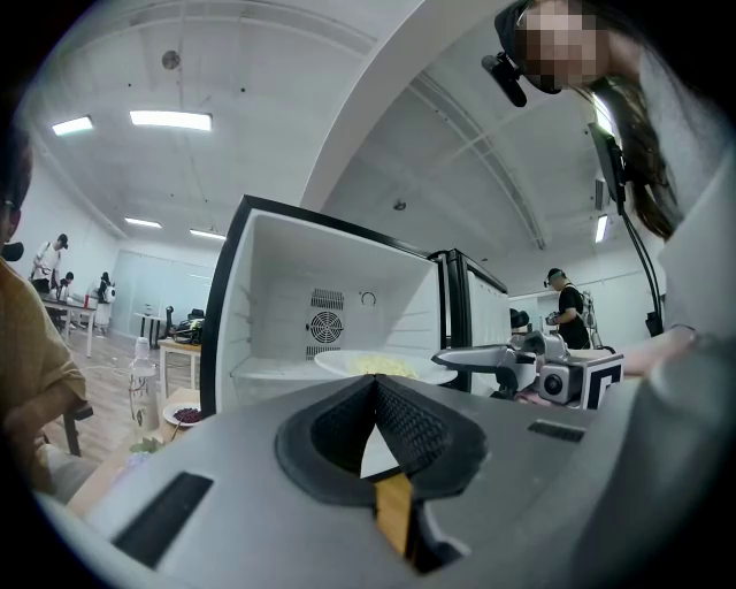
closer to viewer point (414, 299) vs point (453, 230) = point (414, 299)
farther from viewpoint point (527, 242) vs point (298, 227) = point (527, 242)
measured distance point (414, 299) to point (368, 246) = 0.180m
